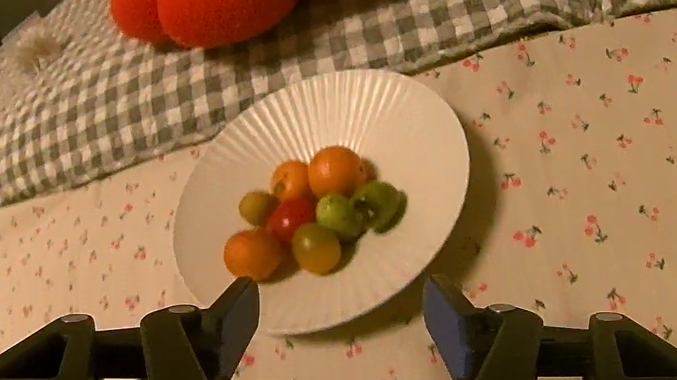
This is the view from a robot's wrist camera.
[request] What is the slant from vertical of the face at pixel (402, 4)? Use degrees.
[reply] roughly 72 degrees
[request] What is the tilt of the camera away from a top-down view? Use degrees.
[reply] roughly 43 degrees
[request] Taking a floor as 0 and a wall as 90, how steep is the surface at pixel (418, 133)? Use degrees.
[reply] roughly 30 degrees
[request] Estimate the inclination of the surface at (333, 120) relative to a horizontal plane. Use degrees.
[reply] roughly 29 degrees
